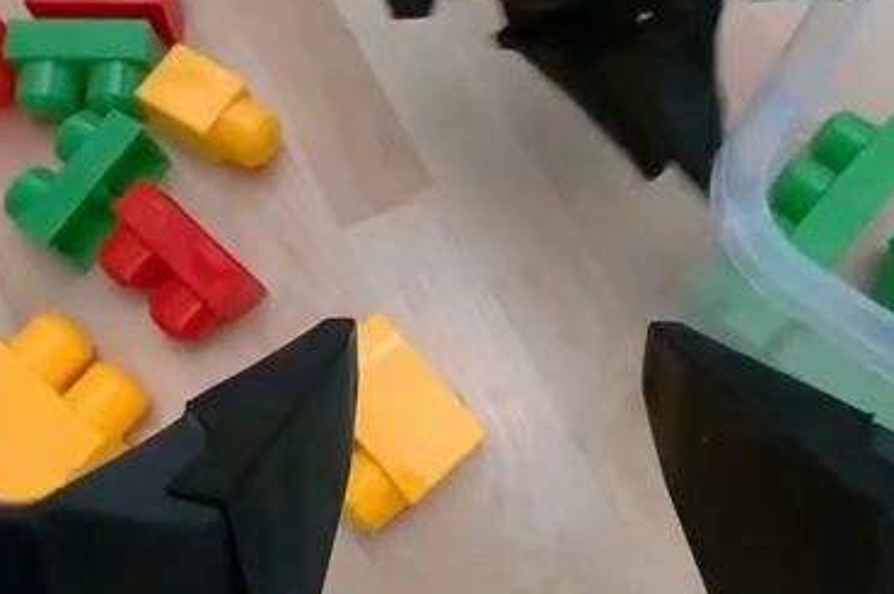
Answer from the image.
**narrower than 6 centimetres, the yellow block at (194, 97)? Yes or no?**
yes

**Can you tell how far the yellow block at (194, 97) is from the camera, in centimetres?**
roughly 33.5 centimetres

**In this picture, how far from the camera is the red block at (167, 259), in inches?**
roughly 12.2 inches

